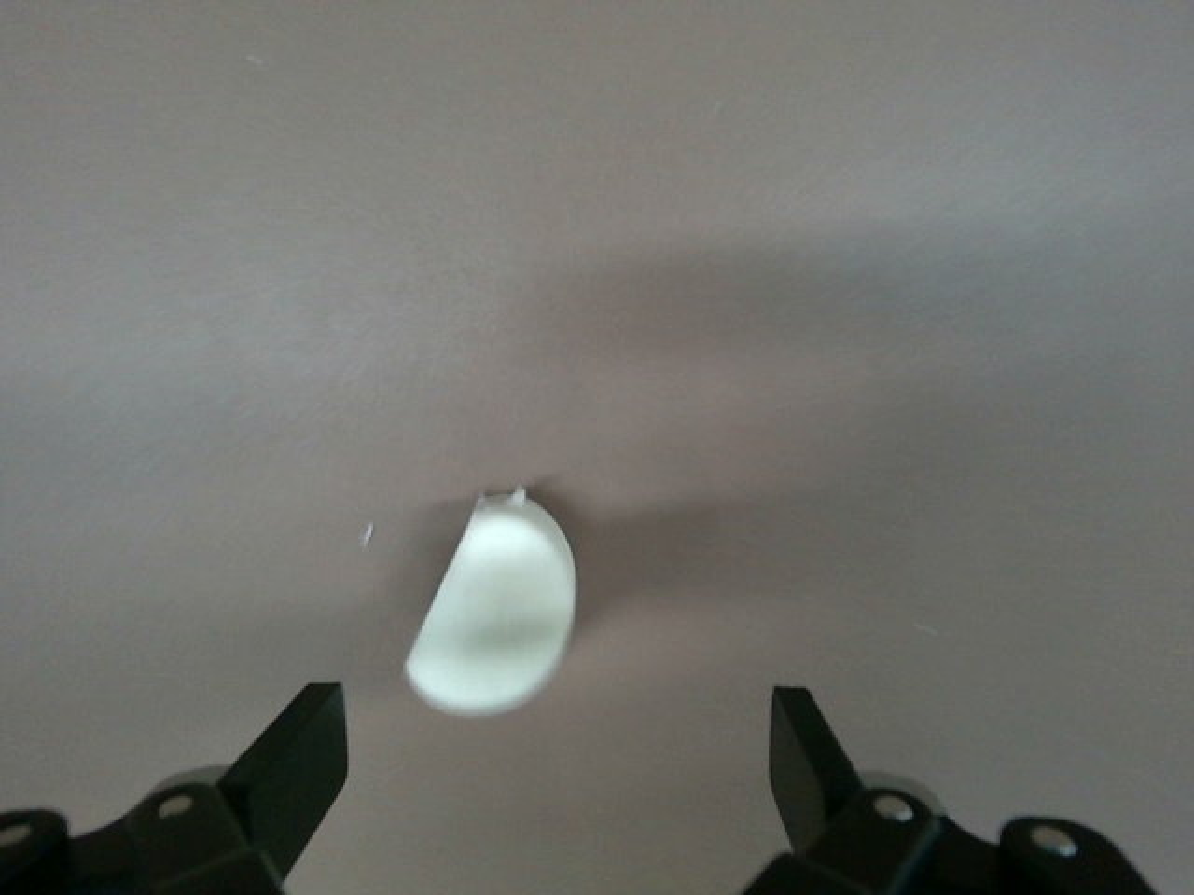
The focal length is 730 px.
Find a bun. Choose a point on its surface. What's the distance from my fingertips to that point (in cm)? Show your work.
Where the fingertips would meet: at (557, 728), depth ≈ 16.4 cm
Bun: at (495, 616), depth ≈ 21.5 cm
Ahead = object depth − fingertip depth = 21.5 − 16.4 = 5.1 cm
Right of the fingertips ≈ -2.2 cm
Down from the fingertips ≈ -1.4 cm
Distance = √(ahead² + right² + down²) = √(5.1² + (-2.2)² + (-1.4)²) = 5.7 cm
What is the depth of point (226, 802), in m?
0.107
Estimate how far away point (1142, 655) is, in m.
0.261
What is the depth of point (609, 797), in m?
0.258
